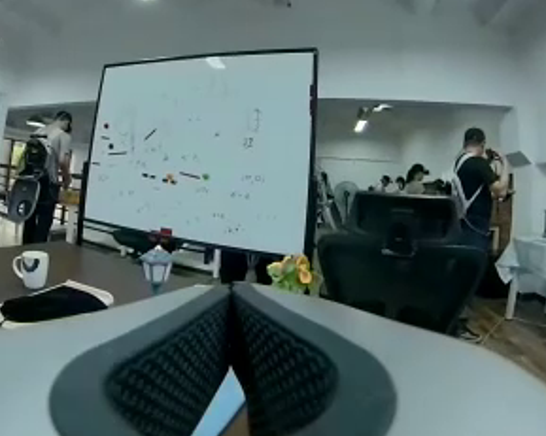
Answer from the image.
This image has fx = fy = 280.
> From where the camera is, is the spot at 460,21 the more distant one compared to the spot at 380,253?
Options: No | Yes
Yes
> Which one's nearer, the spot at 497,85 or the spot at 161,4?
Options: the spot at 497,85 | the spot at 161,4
the spot at 497,85
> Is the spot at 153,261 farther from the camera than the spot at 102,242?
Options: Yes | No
No
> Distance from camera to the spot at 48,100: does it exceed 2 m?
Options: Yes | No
Yes
